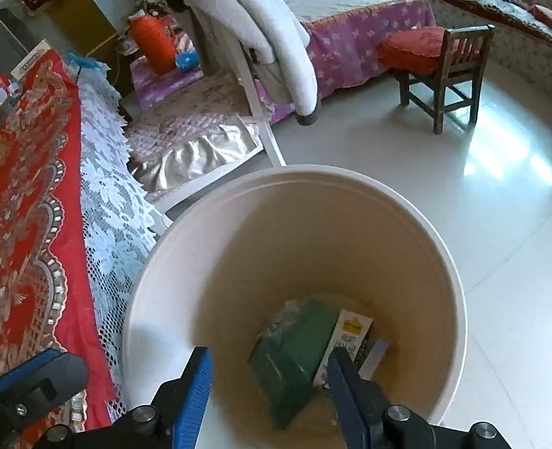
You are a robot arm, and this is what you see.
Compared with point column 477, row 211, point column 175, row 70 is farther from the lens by 24.6 centimeters.
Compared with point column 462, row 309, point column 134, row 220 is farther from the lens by 29.5 centimeters.
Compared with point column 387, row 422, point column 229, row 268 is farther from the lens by 27.2 centimeters.
